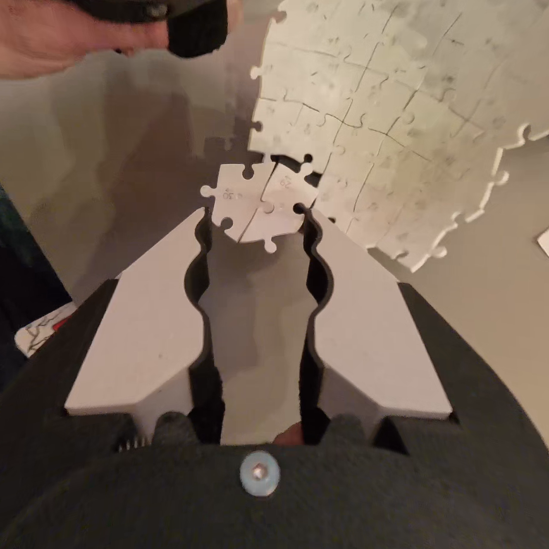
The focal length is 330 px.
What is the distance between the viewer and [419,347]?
78mm

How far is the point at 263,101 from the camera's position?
0.160 meters

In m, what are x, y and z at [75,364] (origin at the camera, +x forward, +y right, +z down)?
(0.069, -0.042, 0.018)

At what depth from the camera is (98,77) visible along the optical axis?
0.197 meters

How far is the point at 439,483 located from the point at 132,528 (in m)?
0.043

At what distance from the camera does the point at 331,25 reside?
0.144m

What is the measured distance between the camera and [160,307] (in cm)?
8.3

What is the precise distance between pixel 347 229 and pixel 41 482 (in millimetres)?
153

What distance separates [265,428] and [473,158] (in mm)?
172

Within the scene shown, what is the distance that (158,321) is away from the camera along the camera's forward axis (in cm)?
8.0

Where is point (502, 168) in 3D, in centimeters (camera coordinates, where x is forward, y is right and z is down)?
(18.8, 12.7, -6.1)

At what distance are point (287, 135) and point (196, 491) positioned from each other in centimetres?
16.3

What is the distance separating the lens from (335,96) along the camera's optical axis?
0.549ft

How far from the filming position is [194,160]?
0.195 meters

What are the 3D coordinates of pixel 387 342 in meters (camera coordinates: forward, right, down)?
(0.079, 0.025, 0.015)

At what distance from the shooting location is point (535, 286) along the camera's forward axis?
18.8cm
